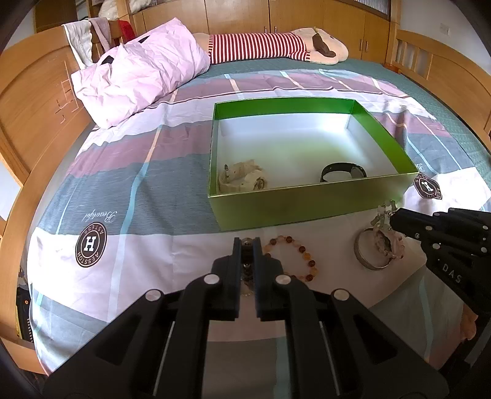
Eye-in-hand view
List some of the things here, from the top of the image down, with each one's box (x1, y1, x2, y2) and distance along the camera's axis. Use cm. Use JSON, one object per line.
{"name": "pink pillow", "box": [72, 18, 210, 128], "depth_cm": 44.1}
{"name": "striped plush toy", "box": [193, 28, 348, 65], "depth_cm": 72.2}
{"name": "green box", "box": [208, 97, 418, 230], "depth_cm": 34.2}
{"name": "beige scrunchie", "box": [218, 160, 267, 193], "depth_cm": 22.8}
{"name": "black wristband", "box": [320, 162, 367, 182], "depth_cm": 24.6}
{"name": "silver bangle", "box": [354, 227, 392, 271], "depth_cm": 19.2}
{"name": "beaded bracelet", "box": [263, 235, 318, 282], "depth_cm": 19.6}

